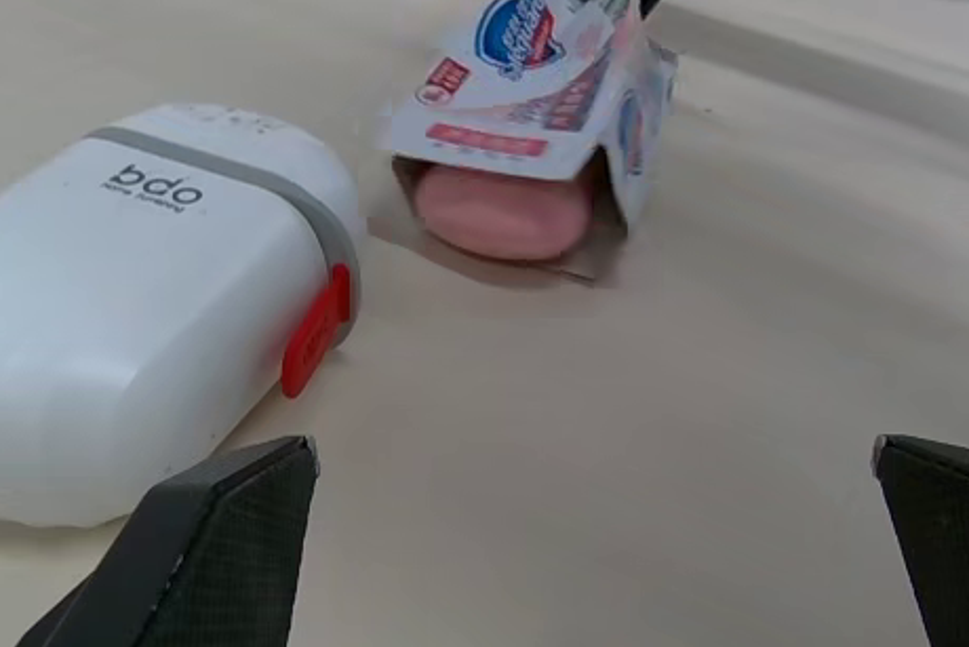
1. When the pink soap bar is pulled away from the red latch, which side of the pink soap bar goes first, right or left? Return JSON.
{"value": "right"}
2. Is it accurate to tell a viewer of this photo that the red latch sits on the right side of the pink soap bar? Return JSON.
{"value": "no"}
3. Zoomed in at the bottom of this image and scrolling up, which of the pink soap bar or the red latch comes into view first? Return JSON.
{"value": "the red latch"}
